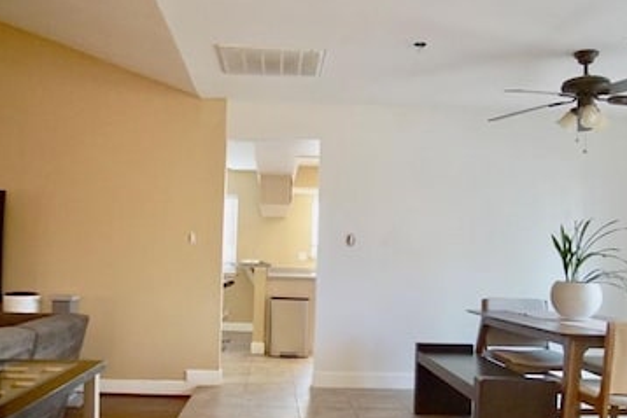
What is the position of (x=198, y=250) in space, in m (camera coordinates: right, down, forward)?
(-0.99, 0.37, 4.80)

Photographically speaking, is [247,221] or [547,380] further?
[247,221]

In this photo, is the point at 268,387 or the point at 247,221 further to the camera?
the point at 247,221

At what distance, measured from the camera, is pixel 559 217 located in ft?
16.9

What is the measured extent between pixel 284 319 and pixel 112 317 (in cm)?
224

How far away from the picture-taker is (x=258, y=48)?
12.6 ft

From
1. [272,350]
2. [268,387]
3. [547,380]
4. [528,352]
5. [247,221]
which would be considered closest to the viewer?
[547,380]

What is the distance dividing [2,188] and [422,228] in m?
3.64

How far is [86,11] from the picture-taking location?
3.74 m

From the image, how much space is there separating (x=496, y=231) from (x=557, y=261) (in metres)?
0.63

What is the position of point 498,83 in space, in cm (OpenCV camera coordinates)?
(142, -96, 442)

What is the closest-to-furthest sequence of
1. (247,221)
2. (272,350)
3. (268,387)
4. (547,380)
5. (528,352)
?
1. (547,380)
2. (528,352)
3. (268,387)
4. (272,350)
5. (247,221)

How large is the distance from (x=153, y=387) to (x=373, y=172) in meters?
2.68

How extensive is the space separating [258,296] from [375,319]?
2146 mm

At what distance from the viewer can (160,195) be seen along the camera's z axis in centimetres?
484

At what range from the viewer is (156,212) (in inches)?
190

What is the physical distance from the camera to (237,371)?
541 centimetres

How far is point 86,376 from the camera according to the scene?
6.69ft

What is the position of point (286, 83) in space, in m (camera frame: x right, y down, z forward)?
(-0.22, -0.98, 4.53)

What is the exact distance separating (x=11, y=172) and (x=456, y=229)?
12.7 ft

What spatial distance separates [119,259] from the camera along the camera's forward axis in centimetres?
476

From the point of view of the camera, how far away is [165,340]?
4.73 m

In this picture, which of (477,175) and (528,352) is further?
(477,175)
